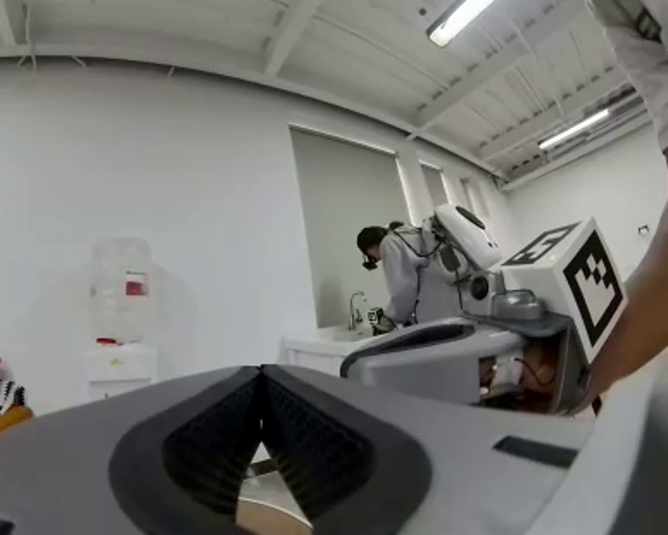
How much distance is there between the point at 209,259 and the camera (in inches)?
53.00

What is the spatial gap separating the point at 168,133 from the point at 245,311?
125.1 cm

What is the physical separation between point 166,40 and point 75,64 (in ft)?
2.375

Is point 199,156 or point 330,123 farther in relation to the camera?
point 330,123

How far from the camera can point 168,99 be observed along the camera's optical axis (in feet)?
4.313

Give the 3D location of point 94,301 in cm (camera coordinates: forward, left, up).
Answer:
(77.8, 96.1, -17.6)

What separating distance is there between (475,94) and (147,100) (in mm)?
3045

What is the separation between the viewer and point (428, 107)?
105.59 inches

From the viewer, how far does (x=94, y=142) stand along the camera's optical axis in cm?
98.1

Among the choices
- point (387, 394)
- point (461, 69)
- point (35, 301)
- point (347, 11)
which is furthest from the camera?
point (461, 69)

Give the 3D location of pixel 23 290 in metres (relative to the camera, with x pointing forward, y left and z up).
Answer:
(0.693, 1.457, -0.182)

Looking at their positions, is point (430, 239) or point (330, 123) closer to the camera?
point (430, 239)

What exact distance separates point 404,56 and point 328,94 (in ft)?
2.606

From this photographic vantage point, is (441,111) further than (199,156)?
Yes

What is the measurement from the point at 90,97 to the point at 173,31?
31.02 inches

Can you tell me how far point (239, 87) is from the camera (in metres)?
1.707

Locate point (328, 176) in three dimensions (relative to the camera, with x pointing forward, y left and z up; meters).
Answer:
(2.171, 0.023, 0.773)

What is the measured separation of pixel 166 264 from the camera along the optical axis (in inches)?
46.80

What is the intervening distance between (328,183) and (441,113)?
1.642 metres

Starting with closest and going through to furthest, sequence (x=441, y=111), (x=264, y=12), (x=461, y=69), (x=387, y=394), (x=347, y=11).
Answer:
(x=387, y=394) → (x=264, y=12) → (x=347, y=11) → (x=461, y=69) → (x=441, y=111)

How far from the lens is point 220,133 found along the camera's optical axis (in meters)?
1.518

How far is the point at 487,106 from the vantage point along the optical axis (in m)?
2.814

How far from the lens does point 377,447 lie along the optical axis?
0.059 m
